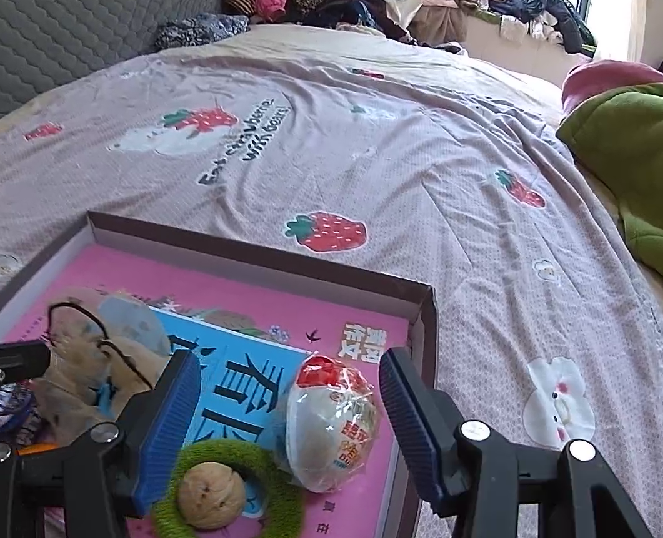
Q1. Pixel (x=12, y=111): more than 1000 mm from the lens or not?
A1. no

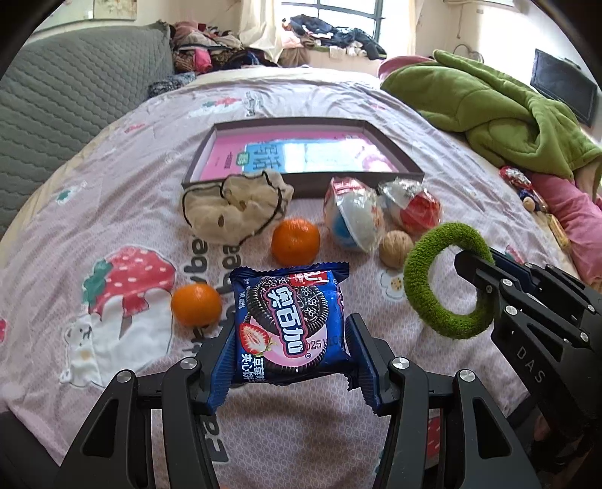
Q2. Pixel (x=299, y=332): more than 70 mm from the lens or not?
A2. yes

